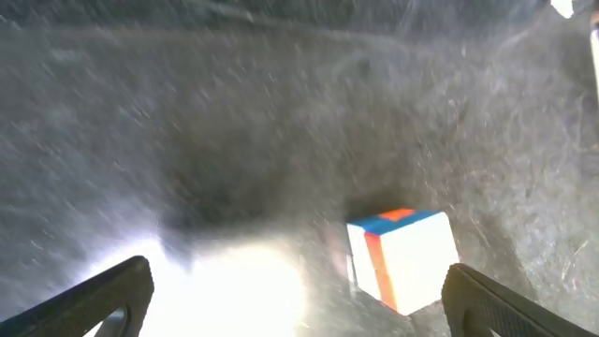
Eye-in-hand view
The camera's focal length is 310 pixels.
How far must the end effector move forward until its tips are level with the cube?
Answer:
71 millimetres.
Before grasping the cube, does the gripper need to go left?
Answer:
No.
